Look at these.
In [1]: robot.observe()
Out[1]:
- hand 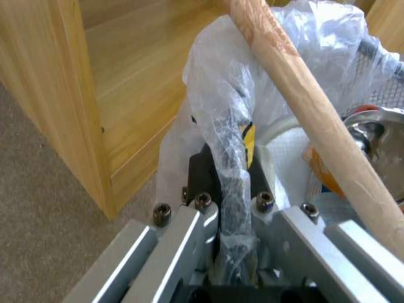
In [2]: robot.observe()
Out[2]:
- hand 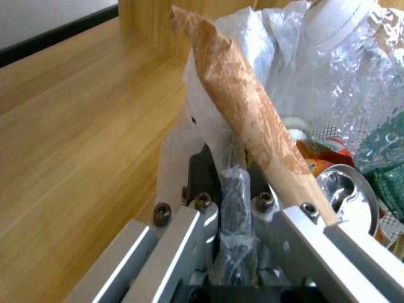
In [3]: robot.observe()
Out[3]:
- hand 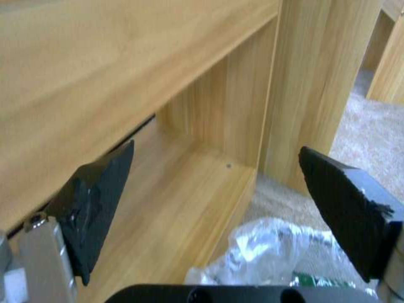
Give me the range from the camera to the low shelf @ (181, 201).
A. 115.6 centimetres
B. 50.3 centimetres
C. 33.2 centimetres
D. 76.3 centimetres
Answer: B.
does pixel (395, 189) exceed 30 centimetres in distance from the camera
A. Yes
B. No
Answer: A.
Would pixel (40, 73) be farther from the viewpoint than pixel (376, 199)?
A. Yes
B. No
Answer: A.
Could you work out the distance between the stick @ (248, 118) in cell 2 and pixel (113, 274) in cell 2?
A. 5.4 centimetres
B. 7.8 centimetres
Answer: B.
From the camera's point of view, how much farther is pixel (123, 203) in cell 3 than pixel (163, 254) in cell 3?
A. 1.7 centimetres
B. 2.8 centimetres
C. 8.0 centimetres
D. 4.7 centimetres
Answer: C.
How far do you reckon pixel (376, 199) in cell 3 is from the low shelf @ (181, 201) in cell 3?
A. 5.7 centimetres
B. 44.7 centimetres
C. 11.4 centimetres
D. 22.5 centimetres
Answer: B.
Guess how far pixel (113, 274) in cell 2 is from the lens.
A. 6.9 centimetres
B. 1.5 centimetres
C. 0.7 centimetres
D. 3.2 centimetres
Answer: A.
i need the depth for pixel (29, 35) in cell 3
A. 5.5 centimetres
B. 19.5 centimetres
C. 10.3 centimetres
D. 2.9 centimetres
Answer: C.
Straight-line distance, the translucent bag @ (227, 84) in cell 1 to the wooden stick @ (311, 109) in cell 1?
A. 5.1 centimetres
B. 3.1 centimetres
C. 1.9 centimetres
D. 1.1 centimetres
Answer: A.
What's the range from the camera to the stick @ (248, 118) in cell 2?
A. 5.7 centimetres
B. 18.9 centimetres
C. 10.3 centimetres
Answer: C.
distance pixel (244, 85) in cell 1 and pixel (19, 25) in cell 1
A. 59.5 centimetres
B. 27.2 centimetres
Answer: B.
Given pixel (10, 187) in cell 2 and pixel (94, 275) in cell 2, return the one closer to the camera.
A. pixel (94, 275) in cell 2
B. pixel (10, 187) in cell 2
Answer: A.
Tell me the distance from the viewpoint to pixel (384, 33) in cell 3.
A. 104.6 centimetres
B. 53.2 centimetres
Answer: A.
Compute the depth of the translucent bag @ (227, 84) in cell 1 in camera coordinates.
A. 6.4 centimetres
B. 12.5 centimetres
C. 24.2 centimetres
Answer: B.
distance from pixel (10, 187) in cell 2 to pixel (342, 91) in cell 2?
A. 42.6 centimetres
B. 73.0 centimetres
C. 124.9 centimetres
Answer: A.
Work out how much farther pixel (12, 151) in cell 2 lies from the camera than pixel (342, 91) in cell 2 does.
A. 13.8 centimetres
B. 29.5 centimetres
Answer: A.
